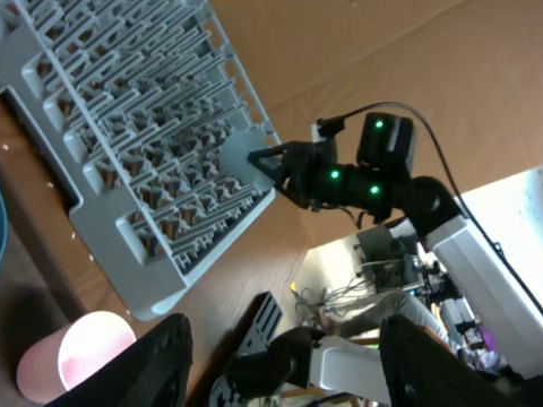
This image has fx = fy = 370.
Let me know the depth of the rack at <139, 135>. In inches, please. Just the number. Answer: 20.1
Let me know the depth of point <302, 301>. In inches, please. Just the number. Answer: 110.2
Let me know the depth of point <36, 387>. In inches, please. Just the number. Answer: 12.9
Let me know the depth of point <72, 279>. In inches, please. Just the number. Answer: 16.9
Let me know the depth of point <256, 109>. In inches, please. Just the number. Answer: 32.9
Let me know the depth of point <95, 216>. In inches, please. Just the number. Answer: 17.3
